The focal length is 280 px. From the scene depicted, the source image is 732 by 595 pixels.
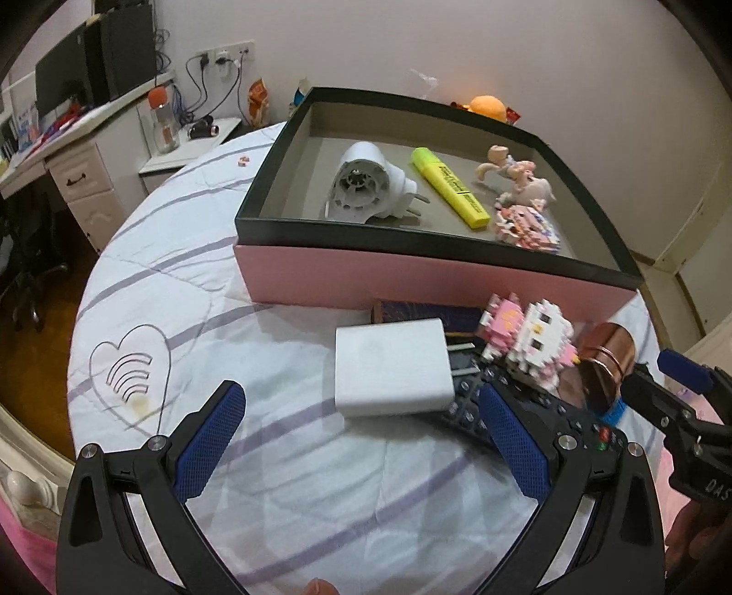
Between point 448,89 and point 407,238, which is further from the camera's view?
point 448,89

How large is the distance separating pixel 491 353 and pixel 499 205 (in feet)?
0.53

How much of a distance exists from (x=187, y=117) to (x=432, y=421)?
134.0cm

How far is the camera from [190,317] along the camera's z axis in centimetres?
14.0

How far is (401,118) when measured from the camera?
0.26m

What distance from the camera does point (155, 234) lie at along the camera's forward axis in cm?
17.0

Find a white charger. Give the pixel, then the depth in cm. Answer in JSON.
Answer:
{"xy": [390, 366], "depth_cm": 11.4}

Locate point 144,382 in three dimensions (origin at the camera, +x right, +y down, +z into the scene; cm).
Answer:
(-11.4, 4.3, 11.4)

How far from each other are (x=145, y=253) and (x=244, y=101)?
108.1 centimetres

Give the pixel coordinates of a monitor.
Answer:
(64,70)

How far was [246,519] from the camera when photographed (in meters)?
0.09

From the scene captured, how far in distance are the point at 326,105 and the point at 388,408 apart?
291 millimetres

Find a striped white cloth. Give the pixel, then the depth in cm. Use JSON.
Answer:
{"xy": [192, 283], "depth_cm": 15.2}

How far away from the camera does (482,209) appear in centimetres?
20.5

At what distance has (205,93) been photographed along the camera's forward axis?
78.1 centimetres

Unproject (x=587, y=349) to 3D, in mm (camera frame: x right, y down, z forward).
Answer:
(136, 29, 126)

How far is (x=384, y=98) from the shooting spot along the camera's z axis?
24.4 centimetres

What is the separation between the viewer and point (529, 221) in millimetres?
184

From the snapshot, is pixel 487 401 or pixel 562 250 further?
pixel 562 250

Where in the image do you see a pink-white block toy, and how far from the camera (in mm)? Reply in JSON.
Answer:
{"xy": [530, 339], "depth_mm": 116}

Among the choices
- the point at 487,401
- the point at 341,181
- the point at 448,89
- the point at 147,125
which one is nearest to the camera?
the point at 487,401
